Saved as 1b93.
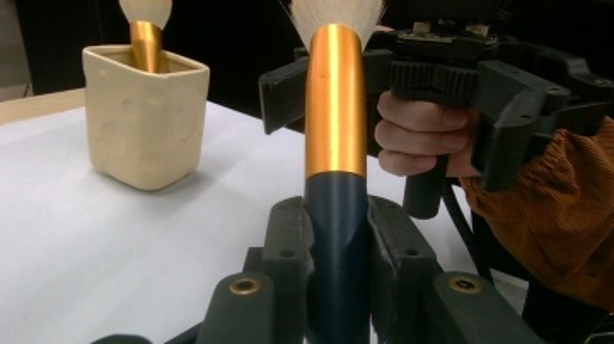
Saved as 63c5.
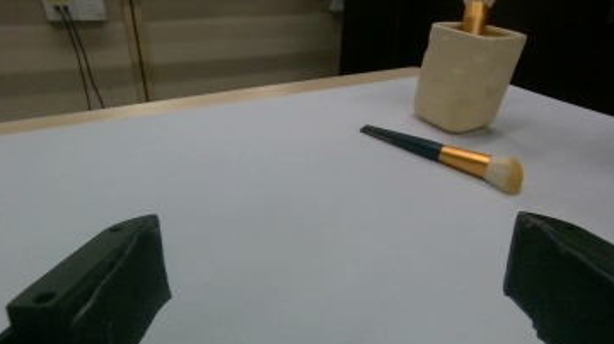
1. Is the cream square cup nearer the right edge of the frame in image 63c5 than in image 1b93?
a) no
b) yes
b) yes
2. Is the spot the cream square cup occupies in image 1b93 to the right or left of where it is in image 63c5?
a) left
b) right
a) left
